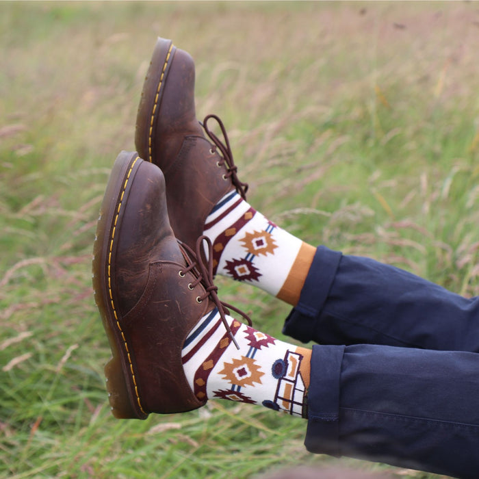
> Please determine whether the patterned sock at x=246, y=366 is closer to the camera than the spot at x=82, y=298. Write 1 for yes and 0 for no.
1
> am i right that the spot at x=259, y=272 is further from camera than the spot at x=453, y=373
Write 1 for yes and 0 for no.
1
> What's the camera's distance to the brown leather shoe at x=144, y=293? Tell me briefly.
Estimated at 34.5 inches.
